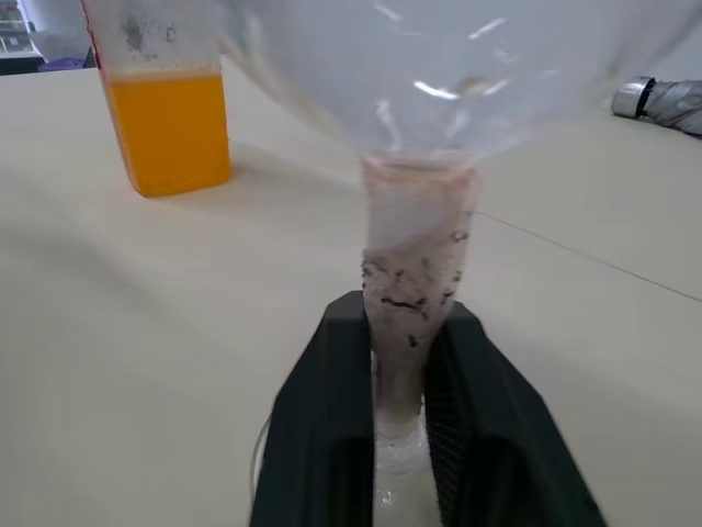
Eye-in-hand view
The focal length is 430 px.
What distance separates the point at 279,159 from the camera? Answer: Roughly 30.2 cm
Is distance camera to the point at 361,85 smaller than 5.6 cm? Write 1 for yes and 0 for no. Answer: 0
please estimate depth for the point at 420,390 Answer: Roughly 8.1 cm
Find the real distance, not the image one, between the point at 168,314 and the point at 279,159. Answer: Roughly 17.1 cm
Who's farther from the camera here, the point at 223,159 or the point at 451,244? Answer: The point at 223,159
